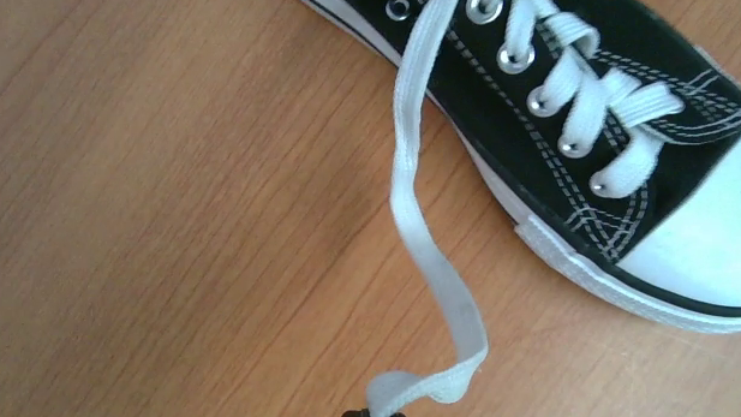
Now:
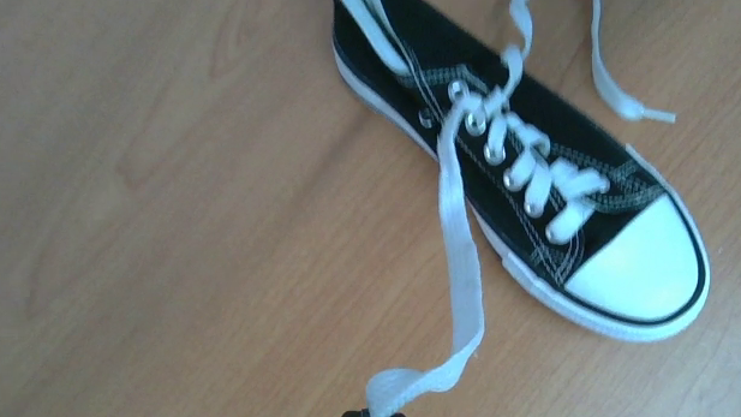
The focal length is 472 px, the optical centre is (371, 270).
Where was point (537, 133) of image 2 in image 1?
[581, 27]
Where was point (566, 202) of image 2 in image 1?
[630, 136]
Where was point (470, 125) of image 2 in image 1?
[473, 8]
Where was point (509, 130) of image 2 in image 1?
[540, 20]
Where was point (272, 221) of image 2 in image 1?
[174, 183]
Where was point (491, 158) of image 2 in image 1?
[510, 63]
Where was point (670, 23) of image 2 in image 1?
out of view
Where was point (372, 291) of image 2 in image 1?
[331, 278]
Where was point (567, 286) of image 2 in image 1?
[623, 264]
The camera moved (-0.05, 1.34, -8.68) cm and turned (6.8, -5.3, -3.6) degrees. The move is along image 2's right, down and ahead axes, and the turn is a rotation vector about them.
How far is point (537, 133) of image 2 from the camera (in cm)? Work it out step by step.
Same point in image 1: (581, 27)
Lens distortion: small
Corrected for the turn = (581, 27) rotated by (-6.8, 5.3, 3.6) degrees = (636, 99)
Shift in x = 636 − 537 = 99 px
Pixels from centre = 636 − 371 = 265 px
Depth = (focal length × move right − pixels from centre × move ahead) ÷ shift = (472 × (-0.05) − 265 × (-8.68)) ÷ 99 = (-23.6 − (-2300.2)) ÷ 99 = 2276.6 ÷ 99 = 23.0 cm
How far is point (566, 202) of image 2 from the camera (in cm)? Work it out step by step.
Same point in image 1: (630, 136)
Lens distortion: small
Corrected for the turn = (630, 136) rotated by (-6.8, 5.3, 3.6) degrees = (689, 207)
Shift in x = 689 − 566 = 123 px
Pixels from centre = 689 − 371 = 318 px
Depth = (focal length × move right − pixels from centre × move ahead) ÷ shift = (472 × (-0.05) − 318 × (-8.68)) ÷ 123 = (-23.6 − (-2760.24)) ÷ 123 = 2736.64 ÷ 123 = 22.2 cm
